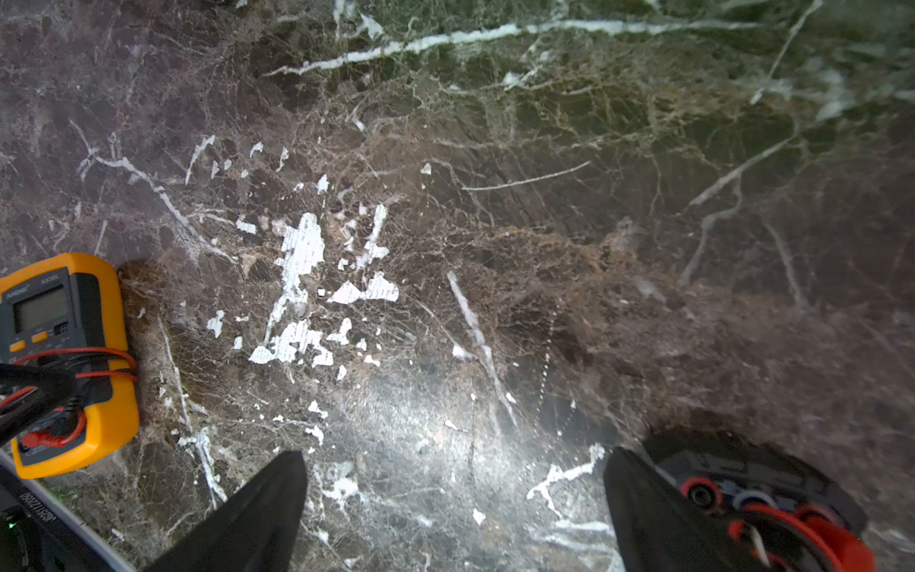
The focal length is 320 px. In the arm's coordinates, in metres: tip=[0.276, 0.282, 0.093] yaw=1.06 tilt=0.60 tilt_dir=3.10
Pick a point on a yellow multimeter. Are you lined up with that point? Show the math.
Yellow multimeter: pixel (77, 299)
Going straight down, the gripper lands at: (500, 398)
Error right in the picture ≈ -0.296 m
Error up in the picture ≈ 0.048 m
Picture right, in the arm's axes = (cos(yaw), sin(yaw)) = (cos(1.06), sin(1.06)) = (0.489, 0.872)
Picture up, in the arm's axes = (-sin(yaw), cos(yaw)) = (-0.872, 0.489)
Move = error right * picture right + error up * picture up = -0.296 * (0.489, 0.872) + 0.048 * (-0.872, 0.489) = (-0.187, -0.235) m
Target = tip + move = (0.276, 0.282) + (-0.187, -0.235) = (0.089, 0.047) m
Distance to move = sqrt((-0.187)^2 + (-0.235)^2) = 0.300 m
Lined up (within 0.02 m)? 0.300 >= 0.02, so no
